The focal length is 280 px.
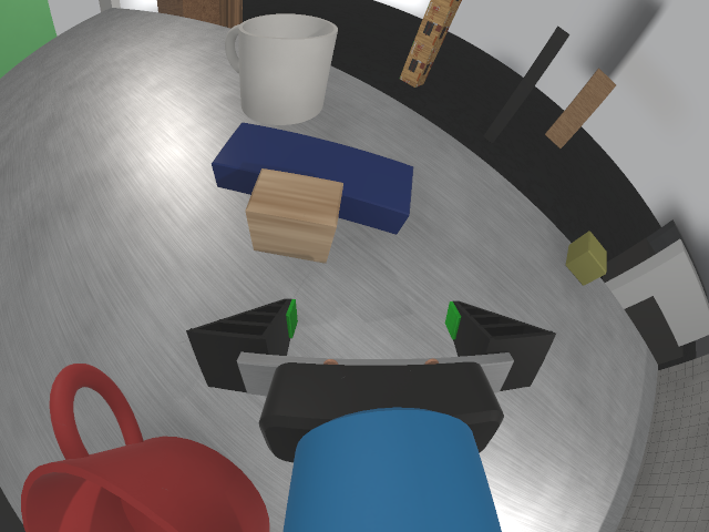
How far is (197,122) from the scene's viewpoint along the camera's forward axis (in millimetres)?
191

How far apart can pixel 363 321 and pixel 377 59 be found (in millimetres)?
2389

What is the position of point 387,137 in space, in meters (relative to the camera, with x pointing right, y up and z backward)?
(0.029, 0.112, -0.225)

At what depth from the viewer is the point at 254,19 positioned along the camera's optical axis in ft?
0.499

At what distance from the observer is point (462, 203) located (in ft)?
0.690

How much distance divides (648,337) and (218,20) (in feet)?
11.032

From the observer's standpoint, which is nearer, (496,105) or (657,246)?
(657,246)

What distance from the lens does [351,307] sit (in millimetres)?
154

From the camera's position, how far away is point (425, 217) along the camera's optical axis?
0.636 ft

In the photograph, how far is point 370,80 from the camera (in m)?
1.607

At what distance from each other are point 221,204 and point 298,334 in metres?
0.097

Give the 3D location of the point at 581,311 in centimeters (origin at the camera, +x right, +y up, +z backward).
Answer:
(21.1, -4.3, -19.6)

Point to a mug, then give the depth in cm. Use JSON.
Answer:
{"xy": [281, 65], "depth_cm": 15.5}

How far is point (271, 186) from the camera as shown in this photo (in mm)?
126

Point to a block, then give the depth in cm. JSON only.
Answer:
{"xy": [359, 171], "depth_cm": 16.6}

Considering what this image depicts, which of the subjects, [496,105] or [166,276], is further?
[496,105]

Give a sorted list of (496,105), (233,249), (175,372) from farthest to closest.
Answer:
(496,105), (233,249), (175,372)

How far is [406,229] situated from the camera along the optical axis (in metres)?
0.185

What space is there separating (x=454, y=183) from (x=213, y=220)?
0.189 metres
